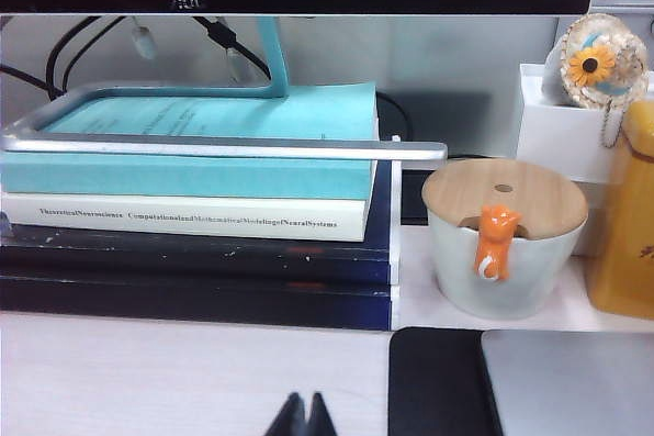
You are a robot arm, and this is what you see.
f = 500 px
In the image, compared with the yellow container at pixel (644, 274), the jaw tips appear lower.
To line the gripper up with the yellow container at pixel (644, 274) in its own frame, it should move 19.0 cm right and 12.4 cm down.
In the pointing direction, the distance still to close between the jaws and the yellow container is 19.5 cm.
